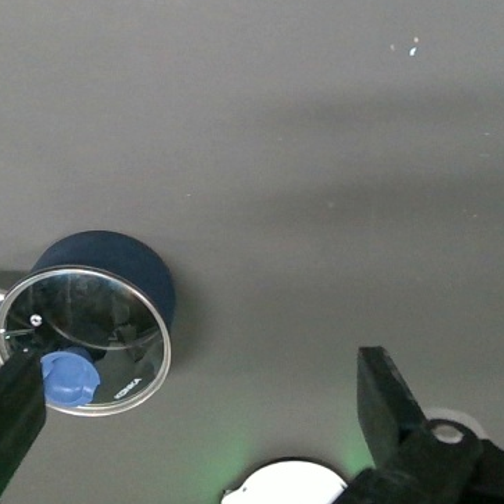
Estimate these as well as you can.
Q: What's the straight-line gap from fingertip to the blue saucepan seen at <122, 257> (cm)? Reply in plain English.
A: Around 38.3 centimetres to the blue saucepan seen at <122, 257>.
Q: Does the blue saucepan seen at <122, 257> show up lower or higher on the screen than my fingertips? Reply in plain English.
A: In the shot, the blue saucepan seen at <122, 257> appears higher than the fingertips.
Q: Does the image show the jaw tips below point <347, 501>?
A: No.
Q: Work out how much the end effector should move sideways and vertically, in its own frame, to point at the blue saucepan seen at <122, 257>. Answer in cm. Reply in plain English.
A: To center the blue saucepan seen at <122, 257> on the tool axis, the gripper moves 10.3 centimetres left and 4.7 centimetres down.
